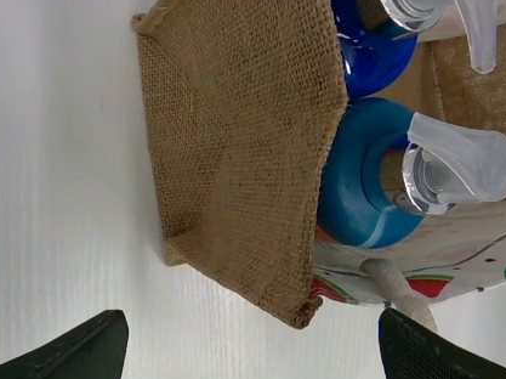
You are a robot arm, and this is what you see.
Q1. How far in front of the end effector tip, along its axis, is the blue-capped bottle at [453, 163]?
A1. About 2.1 centimeters, forward only.

Q2. Sighting down the gripper, is the blue-capped bottle at [453, 163] within 5 centimeters of that line? Reply YES or NO.
A2. NO

